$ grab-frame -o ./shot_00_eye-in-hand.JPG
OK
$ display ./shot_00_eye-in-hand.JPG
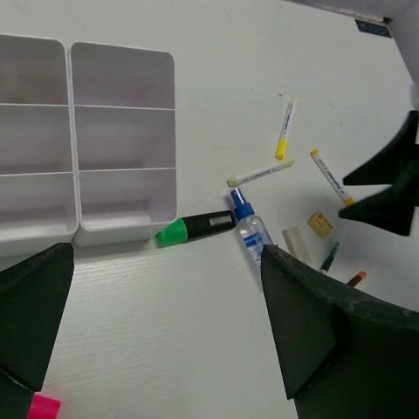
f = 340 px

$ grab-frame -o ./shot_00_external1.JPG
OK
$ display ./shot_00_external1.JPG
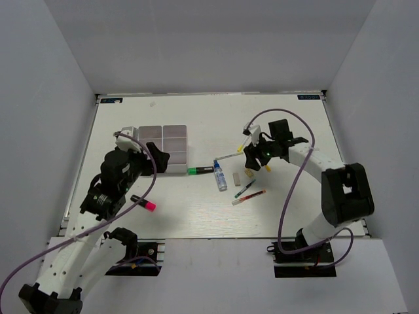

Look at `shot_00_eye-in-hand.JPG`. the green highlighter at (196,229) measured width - 1.1 inches
